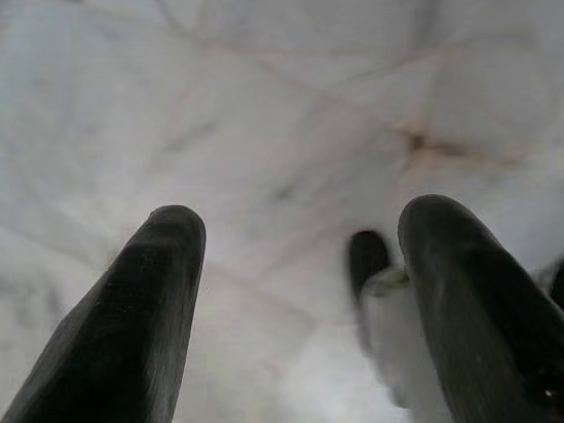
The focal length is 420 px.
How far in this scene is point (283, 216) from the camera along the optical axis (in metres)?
0.640

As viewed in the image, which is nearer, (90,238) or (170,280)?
(170,280)

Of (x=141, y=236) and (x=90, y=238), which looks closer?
(x=141, y=236)

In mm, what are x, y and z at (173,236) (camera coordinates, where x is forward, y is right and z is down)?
(81, -21, 5)

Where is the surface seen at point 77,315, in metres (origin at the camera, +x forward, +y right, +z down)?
(0.061, -0.030, 0.015)

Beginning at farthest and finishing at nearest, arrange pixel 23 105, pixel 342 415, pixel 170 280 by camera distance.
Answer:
pixel 23 105 > pixel 342 415 > pixel 170 280

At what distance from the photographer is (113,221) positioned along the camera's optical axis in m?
0.658

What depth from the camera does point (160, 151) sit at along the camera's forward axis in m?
0.653

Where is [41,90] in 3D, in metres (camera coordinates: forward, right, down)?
(0.750, -0.441, -0.221)

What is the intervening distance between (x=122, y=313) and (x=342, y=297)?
59.8 cm

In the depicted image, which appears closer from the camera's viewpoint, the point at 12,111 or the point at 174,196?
the point at 174,196

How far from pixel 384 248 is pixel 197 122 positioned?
0.343 metres

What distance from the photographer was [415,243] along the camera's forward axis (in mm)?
95

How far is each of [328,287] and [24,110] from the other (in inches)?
24.91

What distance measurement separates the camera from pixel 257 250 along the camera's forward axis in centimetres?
64.1

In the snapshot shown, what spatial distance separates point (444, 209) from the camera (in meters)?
0.093

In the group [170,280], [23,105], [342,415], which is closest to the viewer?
[170,280]

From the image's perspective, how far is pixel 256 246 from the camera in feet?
2.104

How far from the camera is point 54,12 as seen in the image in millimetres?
756

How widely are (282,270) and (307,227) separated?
0.077 meters

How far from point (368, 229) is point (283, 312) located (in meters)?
0.181

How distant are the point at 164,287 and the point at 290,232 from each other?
57.3 cm

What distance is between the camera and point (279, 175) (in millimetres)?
639
